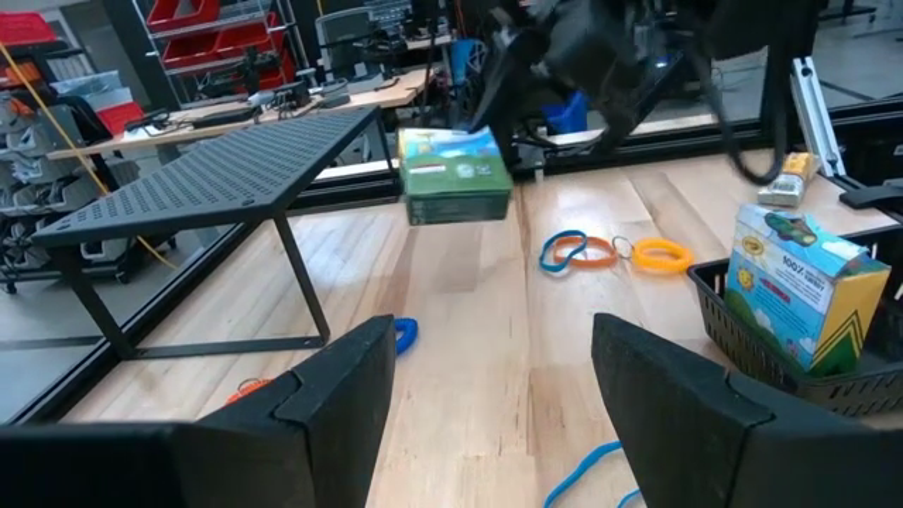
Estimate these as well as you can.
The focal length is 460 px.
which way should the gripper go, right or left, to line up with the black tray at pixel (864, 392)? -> right
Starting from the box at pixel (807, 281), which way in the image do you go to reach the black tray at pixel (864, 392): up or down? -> down
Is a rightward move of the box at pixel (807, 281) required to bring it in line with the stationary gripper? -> no
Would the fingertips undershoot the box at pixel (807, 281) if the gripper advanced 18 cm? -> no
